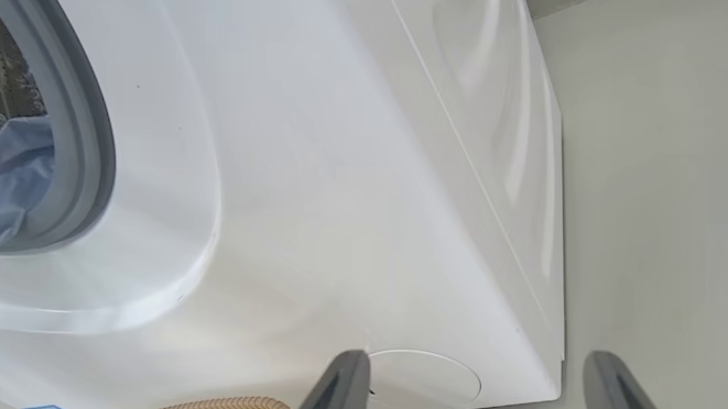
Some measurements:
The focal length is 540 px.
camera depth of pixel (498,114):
39.5 cm.
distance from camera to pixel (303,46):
24.3 cm.
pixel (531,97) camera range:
50.9 cm.
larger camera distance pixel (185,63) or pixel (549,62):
Pixel (549,62).
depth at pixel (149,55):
28.3 cm.
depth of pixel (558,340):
41.1 cm.
